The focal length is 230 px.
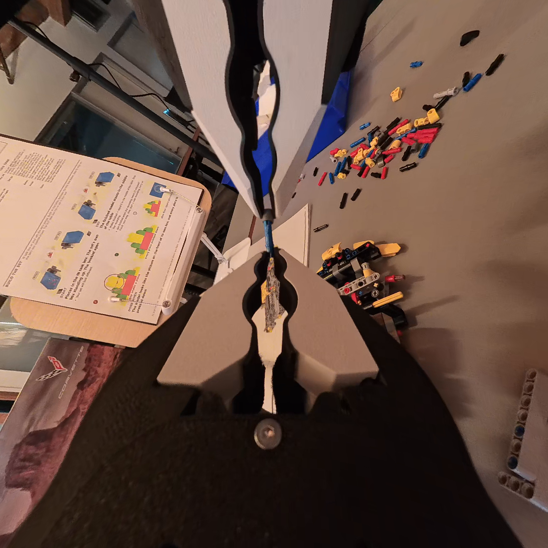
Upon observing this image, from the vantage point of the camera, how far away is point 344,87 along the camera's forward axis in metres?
0.369

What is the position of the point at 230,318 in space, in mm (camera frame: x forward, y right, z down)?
(84, -16, 16)

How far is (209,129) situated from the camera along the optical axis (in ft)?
0.370

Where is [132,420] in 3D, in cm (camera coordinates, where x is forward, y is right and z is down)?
(5.5, -3.4, 3.5)

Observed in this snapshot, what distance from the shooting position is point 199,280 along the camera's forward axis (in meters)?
2.984

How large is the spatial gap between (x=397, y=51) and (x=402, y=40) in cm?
1.8

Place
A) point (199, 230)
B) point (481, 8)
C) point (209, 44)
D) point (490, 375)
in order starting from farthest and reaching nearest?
point (199, 230), point (481, 8), point (490, 375), point (209, 44)

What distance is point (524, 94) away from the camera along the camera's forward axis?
0.190 m

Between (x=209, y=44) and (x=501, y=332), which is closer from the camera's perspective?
(x=209, y=44)

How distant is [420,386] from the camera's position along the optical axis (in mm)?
63

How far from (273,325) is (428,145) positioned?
0.949 ft

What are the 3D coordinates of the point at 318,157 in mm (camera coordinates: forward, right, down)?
(425, 82, -215)

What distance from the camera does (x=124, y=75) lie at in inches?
153.22

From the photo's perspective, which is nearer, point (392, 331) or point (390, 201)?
point (392, 331)

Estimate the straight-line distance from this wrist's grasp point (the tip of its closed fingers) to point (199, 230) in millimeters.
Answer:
342

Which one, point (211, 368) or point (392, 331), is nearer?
point (211, 368)

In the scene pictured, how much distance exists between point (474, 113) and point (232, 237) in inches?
21.34

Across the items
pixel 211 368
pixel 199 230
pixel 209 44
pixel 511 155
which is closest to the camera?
pixel 211 368

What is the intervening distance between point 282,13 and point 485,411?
0.231 m

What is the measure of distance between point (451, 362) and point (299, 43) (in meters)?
0.209

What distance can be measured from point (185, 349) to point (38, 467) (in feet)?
1.338

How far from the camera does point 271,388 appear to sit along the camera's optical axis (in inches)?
11.67

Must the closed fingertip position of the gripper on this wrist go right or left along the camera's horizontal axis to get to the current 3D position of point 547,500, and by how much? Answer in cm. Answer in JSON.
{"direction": "right", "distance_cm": 12.7}

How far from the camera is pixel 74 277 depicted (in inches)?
14.98

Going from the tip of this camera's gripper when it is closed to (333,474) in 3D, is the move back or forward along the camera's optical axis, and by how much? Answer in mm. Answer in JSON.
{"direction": "back", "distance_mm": 109}

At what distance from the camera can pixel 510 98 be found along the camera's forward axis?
19.7cm

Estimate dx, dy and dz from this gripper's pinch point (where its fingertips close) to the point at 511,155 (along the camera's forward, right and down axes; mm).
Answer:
(29, 188, -79)
